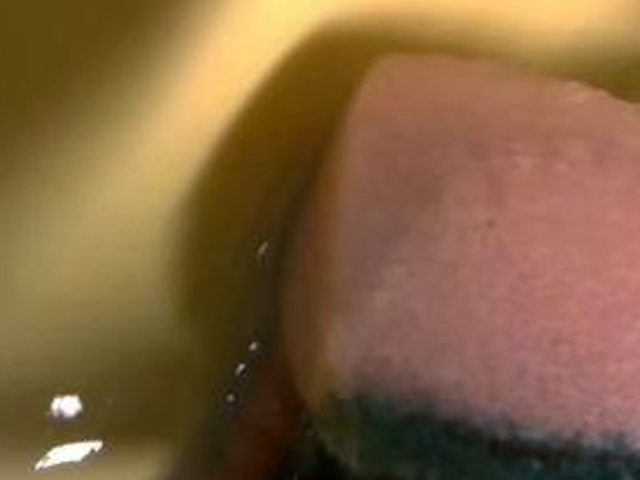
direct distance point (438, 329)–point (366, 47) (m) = 0.04
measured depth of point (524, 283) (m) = 0.09
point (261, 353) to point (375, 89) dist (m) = 0.04
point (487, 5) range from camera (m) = 0.10
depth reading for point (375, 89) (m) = 0.09
